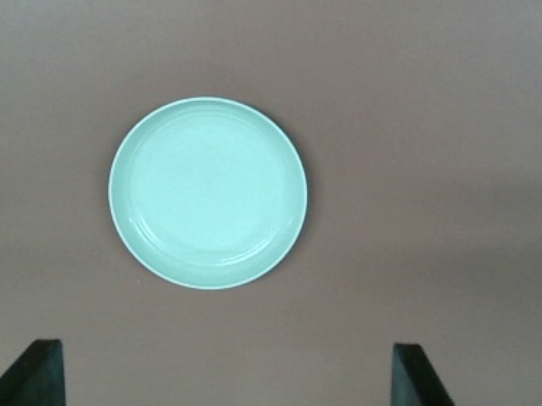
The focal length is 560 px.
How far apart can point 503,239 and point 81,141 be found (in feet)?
1.483

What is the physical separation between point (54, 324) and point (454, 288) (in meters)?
0.439

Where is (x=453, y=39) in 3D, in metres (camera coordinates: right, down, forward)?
(0.179, -0.161, 0.535)

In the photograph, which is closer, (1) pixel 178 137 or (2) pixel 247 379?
(1) pixel 178 137

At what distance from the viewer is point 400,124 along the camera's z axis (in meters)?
0.559

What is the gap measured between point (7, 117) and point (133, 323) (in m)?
0.258

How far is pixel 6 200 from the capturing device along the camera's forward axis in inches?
23.43

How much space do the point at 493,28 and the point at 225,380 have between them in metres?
0.469

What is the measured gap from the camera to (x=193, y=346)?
0.631 m

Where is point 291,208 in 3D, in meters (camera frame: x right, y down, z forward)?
(0.021, 0.004, 0.571)

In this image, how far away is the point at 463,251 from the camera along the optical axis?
0.592m

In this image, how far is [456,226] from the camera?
58.5 centimetres

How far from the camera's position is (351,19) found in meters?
0.533

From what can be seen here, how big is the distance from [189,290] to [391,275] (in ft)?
0.711

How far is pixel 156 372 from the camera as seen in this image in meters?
0.641

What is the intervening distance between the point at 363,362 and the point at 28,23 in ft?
1.649

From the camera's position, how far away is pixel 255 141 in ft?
1.848

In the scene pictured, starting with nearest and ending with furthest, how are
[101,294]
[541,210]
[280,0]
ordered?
[280,0] → [541,210] → [101,294]

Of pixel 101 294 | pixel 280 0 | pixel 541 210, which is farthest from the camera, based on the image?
pixel 101 294

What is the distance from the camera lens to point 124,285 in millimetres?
616

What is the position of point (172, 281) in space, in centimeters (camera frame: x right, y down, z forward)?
(-10.3, 8.1, 58.9)

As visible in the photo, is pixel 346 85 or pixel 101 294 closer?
pixel 346 85

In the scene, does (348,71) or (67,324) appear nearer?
(348,71)
